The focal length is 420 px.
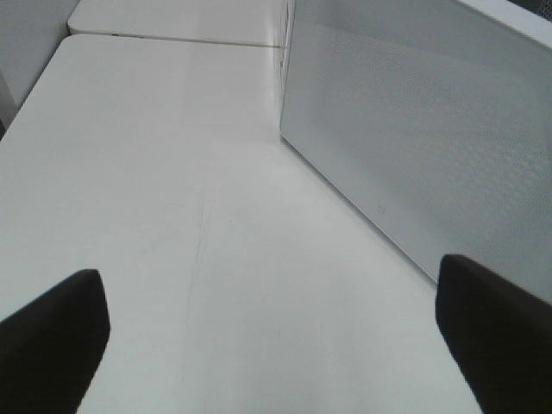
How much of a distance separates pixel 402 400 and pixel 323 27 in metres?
0.333

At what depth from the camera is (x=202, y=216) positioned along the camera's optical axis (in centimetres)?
45.9

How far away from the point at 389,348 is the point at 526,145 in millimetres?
202

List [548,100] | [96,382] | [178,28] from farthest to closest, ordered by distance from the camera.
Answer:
1. [178,28]
2. [96,382]
3. [548,100]

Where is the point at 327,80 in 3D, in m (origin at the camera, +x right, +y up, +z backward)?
(0.054, 0.109, -0.431)

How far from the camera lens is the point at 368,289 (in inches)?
16.25

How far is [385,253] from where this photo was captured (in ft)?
1.453

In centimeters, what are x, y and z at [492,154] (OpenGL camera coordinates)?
(15.9, 2.4, -31.5)

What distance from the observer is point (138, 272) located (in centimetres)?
40.8

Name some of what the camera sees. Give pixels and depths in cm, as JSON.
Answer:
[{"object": "microwave door", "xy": [415, 113], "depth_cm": 35.7}]

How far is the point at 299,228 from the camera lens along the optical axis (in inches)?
17.97

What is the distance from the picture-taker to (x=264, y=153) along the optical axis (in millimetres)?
532

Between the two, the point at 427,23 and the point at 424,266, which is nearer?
the point at 427,23

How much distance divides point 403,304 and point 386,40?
23.8 cm

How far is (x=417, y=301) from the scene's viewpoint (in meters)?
0.408

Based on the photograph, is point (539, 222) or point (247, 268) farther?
point (247, 268)

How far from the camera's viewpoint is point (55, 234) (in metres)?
0.431

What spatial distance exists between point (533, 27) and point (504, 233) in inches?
5.97
